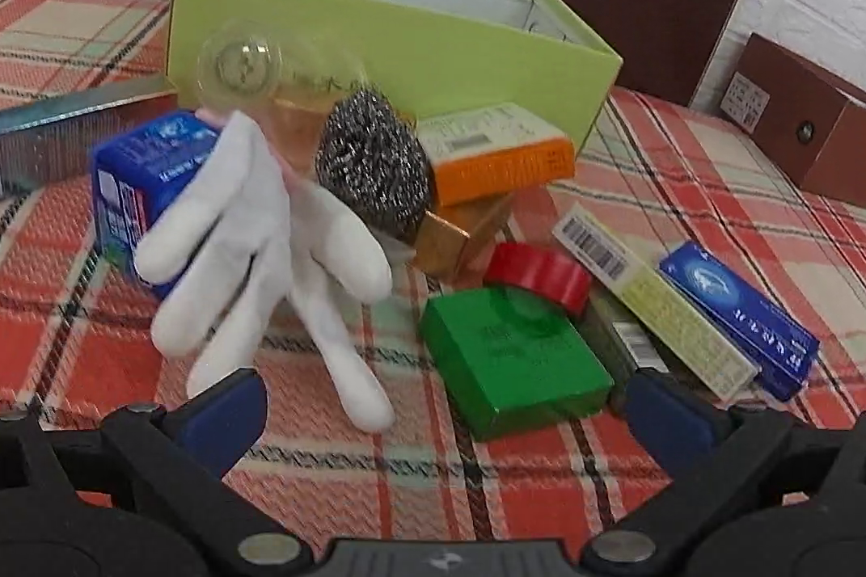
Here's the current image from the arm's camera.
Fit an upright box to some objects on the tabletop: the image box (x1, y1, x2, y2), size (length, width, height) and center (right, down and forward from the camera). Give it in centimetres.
- green box: [420, 288, 611, 440]; [6.0, 5.8, 1.9]; [3.0, 3.0, 23.5] cm

